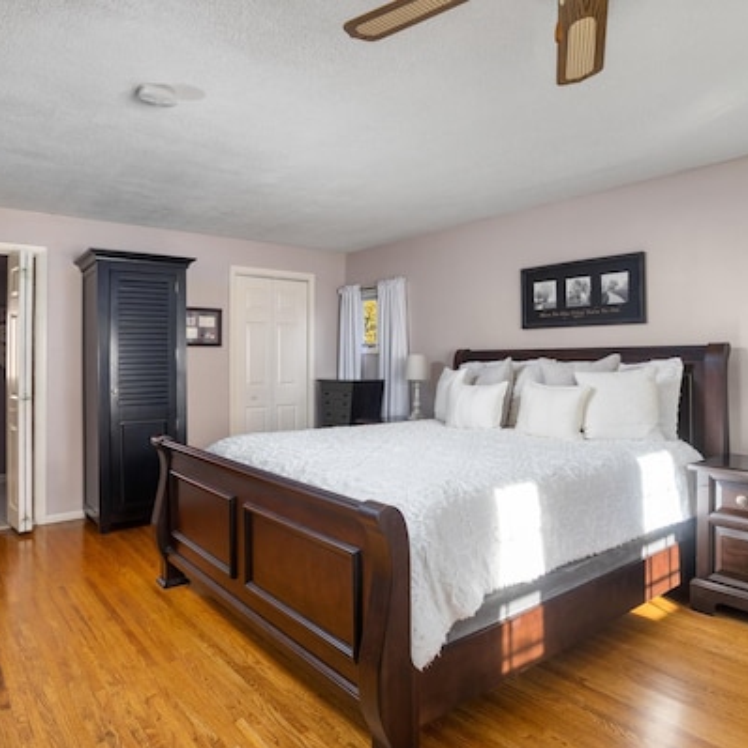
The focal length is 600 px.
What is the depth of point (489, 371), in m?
4.314
